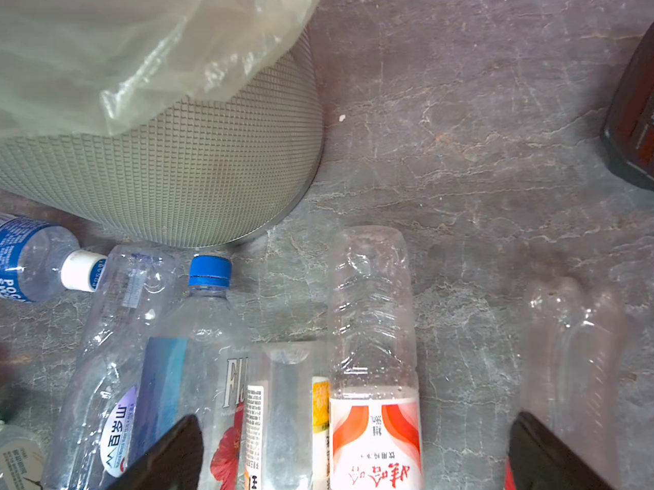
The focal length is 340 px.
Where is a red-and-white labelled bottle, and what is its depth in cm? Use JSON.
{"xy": [373, 435], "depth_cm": 20.8}
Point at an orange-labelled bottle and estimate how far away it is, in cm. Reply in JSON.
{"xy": [287, 444], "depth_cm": 21.9}
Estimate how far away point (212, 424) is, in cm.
22.5
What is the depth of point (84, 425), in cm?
22.9
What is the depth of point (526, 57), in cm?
33.5
